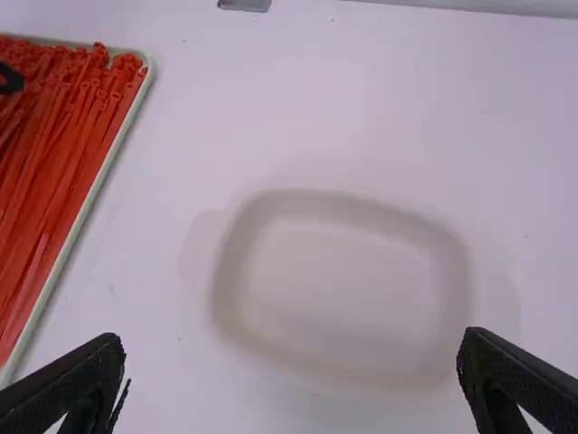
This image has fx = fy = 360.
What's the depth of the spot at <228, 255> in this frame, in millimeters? 274 millimeters
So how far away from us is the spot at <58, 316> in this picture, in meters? 0.295 meters
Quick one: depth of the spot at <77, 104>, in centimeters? 36.2 centimeters
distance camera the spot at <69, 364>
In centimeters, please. 7.4 centimeters
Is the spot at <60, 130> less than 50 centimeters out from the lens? yes
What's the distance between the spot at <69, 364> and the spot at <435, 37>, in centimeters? 43.4 centimeters
